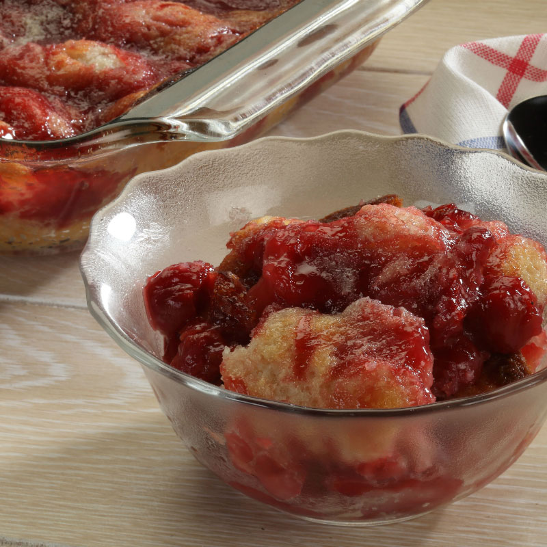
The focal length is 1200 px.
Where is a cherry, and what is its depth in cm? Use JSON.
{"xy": [504, 315], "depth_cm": 30.6}
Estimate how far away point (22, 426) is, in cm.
36.5
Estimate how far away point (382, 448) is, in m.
0.286
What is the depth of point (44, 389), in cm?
37.8
